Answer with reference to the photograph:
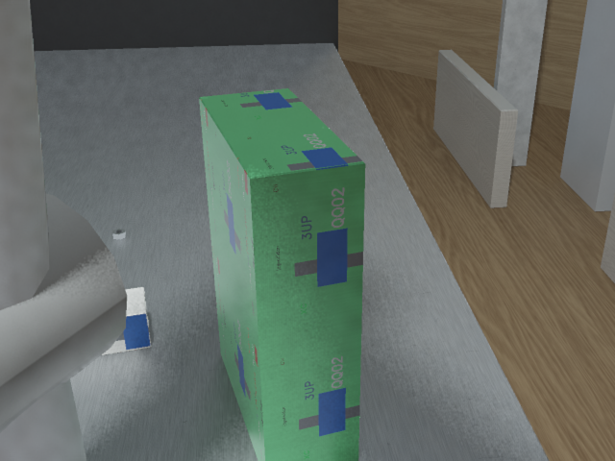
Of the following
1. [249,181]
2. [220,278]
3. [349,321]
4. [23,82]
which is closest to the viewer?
[23,82]

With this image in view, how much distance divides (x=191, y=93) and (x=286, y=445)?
3.015 feet

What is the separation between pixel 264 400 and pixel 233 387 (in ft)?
0.413

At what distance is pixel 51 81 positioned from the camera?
4.517 feet

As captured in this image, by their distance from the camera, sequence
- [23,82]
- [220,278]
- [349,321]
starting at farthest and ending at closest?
[220,278]
[349,321]
[23,82]

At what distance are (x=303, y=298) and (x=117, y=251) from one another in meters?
0.406

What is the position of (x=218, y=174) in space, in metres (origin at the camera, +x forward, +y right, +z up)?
(0.490, -0.059, 0.037)

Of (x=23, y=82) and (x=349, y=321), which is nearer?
(x=23, y=82)

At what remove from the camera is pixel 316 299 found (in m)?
0.439

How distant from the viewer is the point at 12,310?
0.959 ft

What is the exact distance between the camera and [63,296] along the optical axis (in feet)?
1.023

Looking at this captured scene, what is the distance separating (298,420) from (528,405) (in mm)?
1266

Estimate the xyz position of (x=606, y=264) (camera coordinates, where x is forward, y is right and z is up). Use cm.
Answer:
(209.4, 86.3, -9.8)

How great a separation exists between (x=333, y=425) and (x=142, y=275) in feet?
1.067

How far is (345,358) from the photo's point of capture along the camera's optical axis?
0.466 m

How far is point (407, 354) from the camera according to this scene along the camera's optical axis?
0.619 metres

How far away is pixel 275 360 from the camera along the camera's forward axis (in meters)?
0.450

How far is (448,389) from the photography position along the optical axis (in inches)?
22.76

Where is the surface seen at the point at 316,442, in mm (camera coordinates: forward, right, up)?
(491, 6, -141)

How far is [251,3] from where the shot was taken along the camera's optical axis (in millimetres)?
1577

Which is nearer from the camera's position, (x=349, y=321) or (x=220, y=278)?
(x=349, y=321)

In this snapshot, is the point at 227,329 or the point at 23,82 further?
the point at 227,329

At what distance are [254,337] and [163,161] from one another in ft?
1.989
